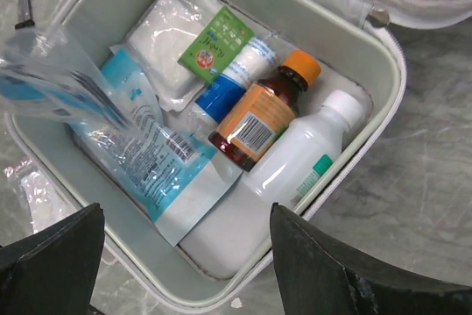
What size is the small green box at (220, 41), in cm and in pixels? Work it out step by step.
True size ≈ 5.8 cm
Opposite edges: (194, 72), (239, 19)
Size in the image = √((239 − 194)² + (72 − 19)²) = 70 px
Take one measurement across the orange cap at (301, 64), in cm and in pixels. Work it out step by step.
True size ≈ 2.7 cm
Opposite edges: (289, 55), (317, 76)
Size in the image = √((317 − 289)² + (76 − 55)²) = 35 px
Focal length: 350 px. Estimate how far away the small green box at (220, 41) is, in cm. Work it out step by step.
Depth = focal length × true size / size in the image = 350 × 5.8 / 70 = 29.0 cm
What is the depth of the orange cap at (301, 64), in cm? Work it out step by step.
Depth = focal length × true size / size in the image = 350 × 2.7 / 35 = 27.0 cm
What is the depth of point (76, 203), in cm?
26.8
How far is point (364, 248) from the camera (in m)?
0.27
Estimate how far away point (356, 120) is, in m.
0.25
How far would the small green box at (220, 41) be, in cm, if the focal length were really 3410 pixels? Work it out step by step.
Depth = focal length × true size / size in the image = 3410 × 5.8 / 70 = 282.5 cm
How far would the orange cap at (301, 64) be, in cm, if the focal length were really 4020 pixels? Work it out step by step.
Depth = focal length × true size / size in the image = 4020 × 2.7 / 35 = 310.1 cm
